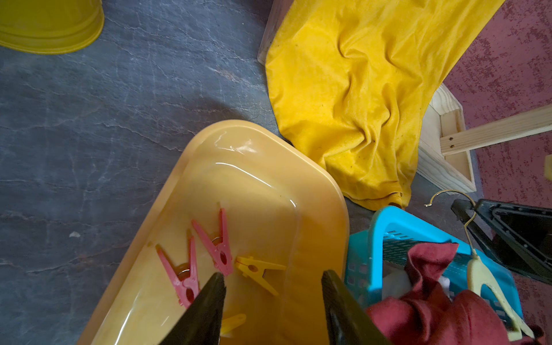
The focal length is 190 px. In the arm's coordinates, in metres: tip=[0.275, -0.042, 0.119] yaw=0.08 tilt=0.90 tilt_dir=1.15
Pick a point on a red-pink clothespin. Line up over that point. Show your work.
Red-pink clothespin: pixel (219, 250)
Going straight down, the gripper lands at: (218, 258)
Offset right in the picture ≈ 0.001 m
Offset up in the picture ≈ 0.007 m
Picture right, in the arm's axes = (cos(yaw), sin(yaw)) = (cos(0.08), sin(0.08)) = (0.997, 0.080)
Picture up, in the arm's axes = (-sin(yaw), cos(yaw)) = (-0.080, 0.997)
Move = offset right · picture right + offset up · picture up = 0.001 · (0.997, 0.080) + 0.007 · (-0.080, 0.997) = (0.000, 0.007) m
Goal = tip + move = (0.275, -0.042) + (0.000, 0.007) = (0.275, -0.035) m
Length of the move = √(0.000² + 0.007²) = 0.007 m
Already lined up (within 0.02 m)? 0.007 < 0.02, so yes
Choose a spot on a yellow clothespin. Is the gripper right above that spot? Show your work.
Yellow clothespin: pixel (254, 267)
Going straight down, the gripper lands at: (218, 258)
Offset right in the picture ≈ 0.036 m
Offset up in the picture ≈ -0.010 m
Picture right, in the arm's axes = (cos(yaw), sin(yaw)) = (cos(0.08), sin(0.08)) = (0.997, 0.080)
Picture up, in the arm's axes = (-sin(yaw), cos(yaw)) = (-0.080, 0.997)
Move = offset right · picture right + offset up · picture up = 0.036 · (0.997, 0.080) + (-0.010) · (-0.080, 0.997) = (0.037, -0.007) m
Goal = tip + move = (0.275, -0.042) + (0.037, -0.007) = (0.312, -0.049) m
Length of the move = √(0.037² + (-0.007)²) = 0.038 m
Lined up (within 0.02 m)? 0.038 ≥ 0.02, so no
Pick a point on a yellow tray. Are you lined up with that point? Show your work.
Yellow tray: pixel (238, 170)
Going straight down, the gripper lands at: (218, 258)
Offset right in the picture ≈ 0.016 m
Offset up in the picture ≈ 0.081 m
Picture right, in the arm's axes = (cos(yaw), sin(yaw)) = (cos(0.08), sin(0.08)) = (0.997, 0.080)
Picture up, in the arm's axes = (-sin(yaw), cos(yaw)) = (-0.080, 0.997)
Move = offset right · picture right + offset up · picture up = 0.016 · (0.997, 0.080) + 0.081 · (-0.080, 0.997) = (0.009, 0.082) m
Goal = tip + move = (0.275, -0.042) + (0.009, 0.082) = (0.284, 0.040) m
Length of the move = √(0.009² + 0.082²) = 0.082 m
Lined up (within 0.02 m)? 0.082 ≥ 0.02, so no
